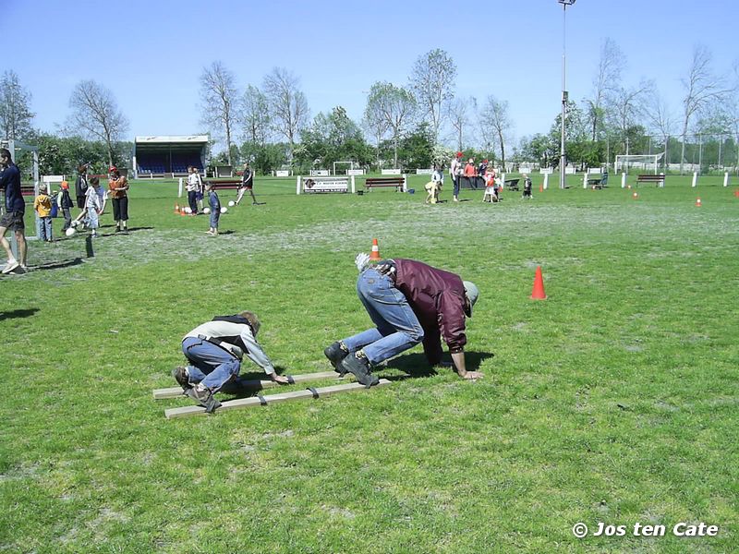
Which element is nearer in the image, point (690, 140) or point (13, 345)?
point (13, 345)

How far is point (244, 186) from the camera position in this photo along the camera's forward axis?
3253cm

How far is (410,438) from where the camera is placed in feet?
17.3

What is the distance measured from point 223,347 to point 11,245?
10364 millimetres

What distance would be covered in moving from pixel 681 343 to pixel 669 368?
1101mm

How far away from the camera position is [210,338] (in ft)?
20.3

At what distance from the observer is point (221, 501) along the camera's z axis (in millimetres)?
4297

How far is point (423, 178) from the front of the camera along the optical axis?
64750 millimetres

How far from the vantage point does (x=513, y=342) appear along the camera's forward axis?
8.05m

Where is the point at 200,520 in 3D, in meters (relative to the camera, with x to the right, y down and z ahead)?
(-1.03, 1.48, 4.09)

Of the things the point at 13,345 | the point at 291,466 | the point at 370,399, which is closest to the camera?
the point at 291,466

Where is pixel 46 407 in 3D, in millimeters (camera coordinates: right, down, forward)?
(-2917, 1181, 6051)

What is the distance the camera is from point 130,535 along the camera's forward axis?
12.9 feet

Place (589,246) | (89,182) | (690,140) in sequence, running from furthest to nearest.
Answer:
1. (690,140)
2. (89,182)
3. (589,246)

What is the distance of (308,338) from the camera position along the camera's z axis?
8.38 m

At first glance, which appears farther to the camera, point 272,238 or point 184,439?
point 272,238

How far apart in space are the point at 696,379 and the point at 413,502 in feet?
12.1

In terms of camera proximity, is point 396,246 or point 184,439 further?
point 396,246

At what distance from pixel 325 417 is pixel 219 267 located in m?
8.74

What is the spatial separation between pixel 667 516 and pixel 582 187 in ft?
145

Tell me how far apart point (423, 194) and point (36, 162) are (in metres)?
25.4

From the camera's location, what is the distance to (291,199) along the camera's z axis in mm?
35812

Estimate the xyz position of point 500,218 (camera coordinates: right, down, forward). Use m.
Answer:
(4.62, -2.07, 23.69)
